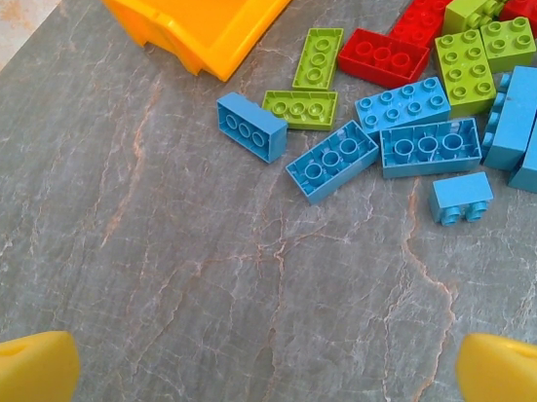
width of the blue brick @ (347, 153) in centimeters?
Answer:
3.6
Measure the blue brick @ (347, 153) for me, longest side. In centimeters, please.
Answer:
6.4
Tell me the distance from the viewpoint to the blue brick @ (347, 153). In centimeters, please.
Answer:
28.3
